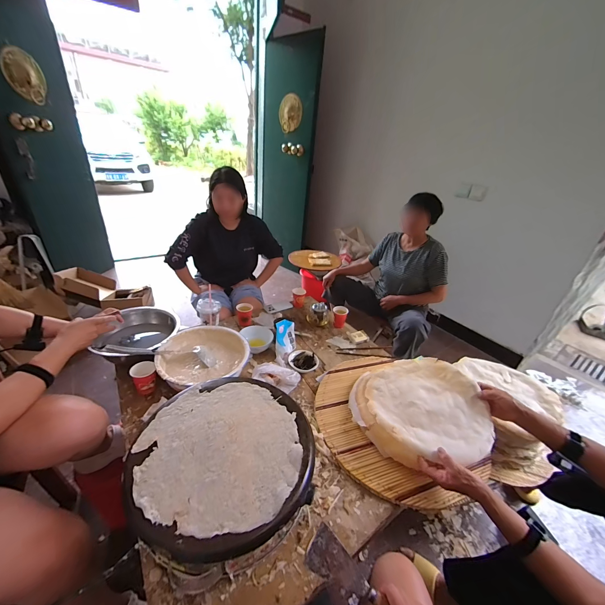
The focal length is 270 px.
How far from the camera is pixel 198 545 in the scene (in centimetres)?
45.1

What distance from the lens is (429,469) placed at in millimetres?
662

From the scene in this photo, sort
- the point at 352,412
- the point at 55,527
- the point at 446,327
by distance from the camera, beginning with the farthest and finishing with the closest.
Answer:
the point at 446,327, the point at 352,412, the point at 55,527

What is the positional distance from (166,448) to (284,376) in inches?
17.51

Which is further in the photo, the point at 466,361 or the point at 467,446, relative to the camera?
the point at 466,361

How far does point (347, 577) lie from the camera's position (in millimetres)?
475

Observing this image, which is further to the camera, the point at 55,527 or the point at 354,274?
the point at 354,274

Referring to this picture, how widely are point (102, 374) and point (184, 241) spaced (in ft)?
3.18

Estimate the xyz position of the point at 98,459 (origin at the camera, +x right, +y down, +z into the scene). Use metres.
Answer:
(-0.699, 0.538, 0.925)

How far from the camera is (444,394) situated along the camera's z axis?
0.84 metres

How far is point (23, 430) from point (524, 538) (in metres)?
1.09

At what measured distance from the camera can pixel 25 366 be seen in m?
0.66

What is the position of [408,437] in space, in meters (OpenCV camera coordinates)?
(0.277, 0.353, 0.715)

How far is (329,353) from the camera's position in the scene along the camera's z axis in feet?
3.79

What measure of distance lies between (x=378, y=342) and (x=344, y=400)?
4.545 ft

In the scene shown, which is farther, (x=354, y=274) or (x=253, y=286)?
(x=354, y=274)

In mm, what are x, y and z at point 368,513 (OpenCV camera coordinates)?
(155, 498, 647)

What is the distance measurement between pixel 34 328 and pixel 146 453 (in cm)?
65.7

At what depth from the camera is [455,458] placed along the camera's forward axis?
2.301 feet

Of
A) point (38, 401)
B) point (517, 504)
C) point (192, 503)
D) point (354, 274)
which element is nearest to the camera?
point (192, 503)

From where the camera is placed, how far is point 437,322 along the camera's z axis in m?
2.26

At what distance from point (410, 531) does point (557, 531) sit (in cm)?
60.0

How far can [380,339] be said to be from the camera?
219.1 cm
